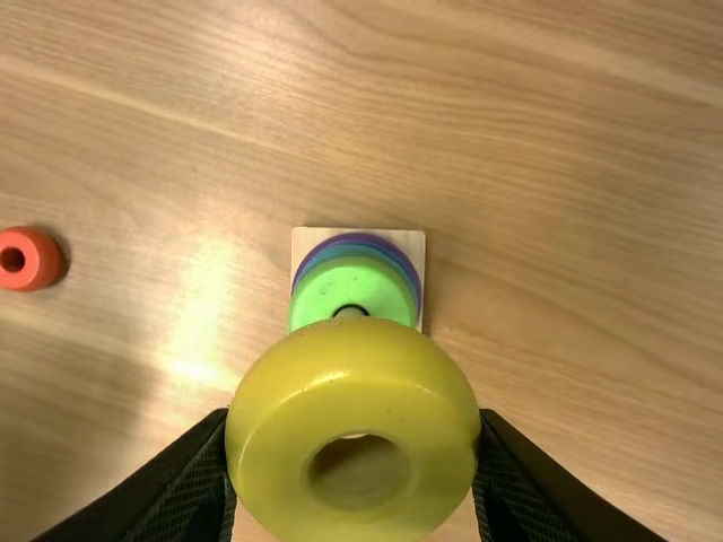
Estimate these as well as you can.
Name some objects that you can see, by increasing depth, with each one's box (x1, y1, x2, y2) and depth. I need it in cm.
- green ring: [288, 256, 417, 332], 20.1 cm
- blue ring: [294, 242, 421, 315], 22.8 cm
- purple ring: [293, 233, 421, 300], 24.8 cm
- red ring: [0, 227, 61, 291], 27.9 cm

